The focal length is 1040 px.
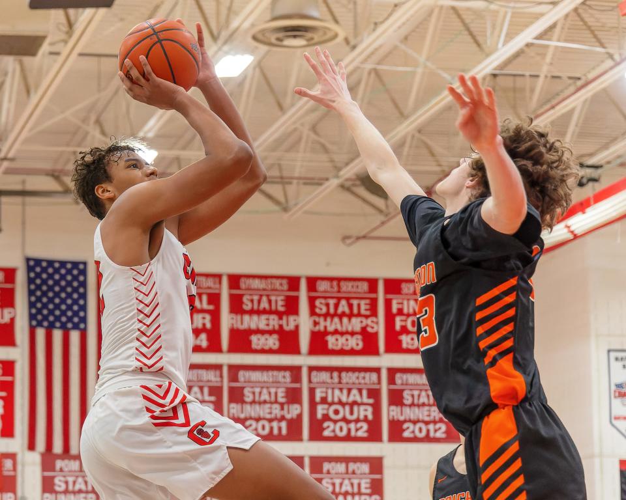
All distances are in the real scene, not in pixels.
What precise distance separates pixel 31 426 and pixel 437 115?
747 cm

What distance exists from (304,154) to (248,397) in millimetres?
4010

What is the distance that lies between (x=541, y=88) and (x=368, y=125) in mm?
9021

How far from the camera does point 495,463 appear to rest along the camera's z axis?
3.02 metres

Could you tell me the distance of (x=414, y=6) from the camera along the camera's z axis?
33.3 ft

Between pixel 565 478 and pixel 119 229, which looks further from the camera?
pixel 119 229

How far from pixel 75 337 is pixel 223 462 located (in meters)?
12.7

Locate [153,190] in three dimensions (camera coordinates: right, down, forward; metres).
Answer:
(-0.55, -0.21, 3.62)

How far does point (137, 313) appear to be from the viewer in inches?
146

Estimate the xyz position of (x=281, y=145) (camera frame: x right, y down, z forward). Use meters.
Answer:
(-0.49, -1.64, 16.31)

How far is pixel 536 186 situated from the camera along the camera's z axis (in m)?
3.26

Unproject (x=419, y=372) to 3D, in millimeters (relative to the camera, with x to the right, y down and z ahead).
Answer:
(1741, 2007, 17047)

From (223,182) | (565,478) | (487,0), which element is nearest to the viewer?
(565,478)

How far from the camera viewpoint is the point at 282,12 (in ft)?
31.3

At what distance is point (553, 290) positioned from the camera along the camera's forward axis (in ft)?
54.1

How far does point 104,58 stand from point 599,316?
801 centimetres

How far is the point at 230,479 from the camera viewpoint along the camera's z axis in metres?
3.53

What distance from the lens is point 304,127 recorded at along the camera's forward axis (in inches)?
554

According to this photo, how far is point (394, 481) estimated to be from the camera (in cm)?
1653

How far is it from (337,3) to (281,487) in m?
9.13

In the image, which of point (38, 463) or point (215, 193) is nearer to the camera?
point (215, 193)

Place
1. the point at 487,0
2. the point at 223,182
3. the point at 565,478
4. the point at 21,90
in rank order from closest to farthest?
the point at 565,478 → the point at 223,182 → the point at 487,0 → the point at 21,90

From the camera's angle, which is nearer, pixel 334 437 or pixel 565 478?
pixel 565 478
